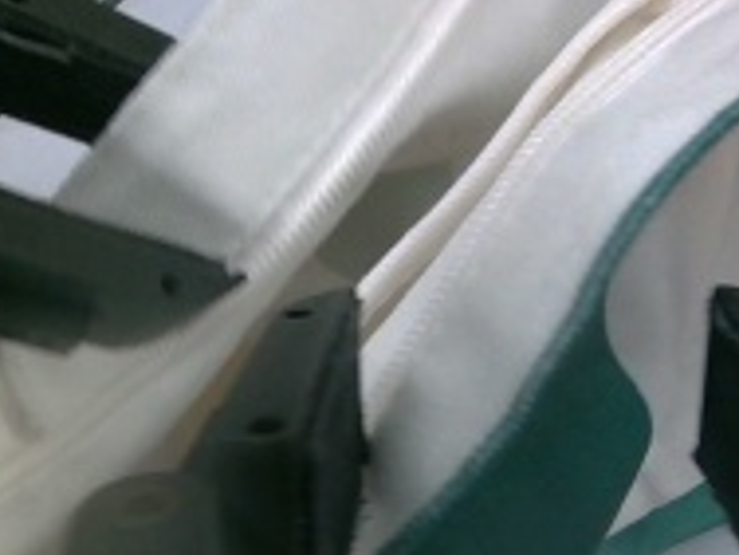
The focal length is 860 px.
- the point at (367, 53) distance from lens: 11 cm
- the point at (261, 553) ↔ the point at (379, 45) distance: 7 cm
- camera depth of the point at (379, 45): 11 cm
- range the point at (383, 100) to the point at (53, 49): 5 cm
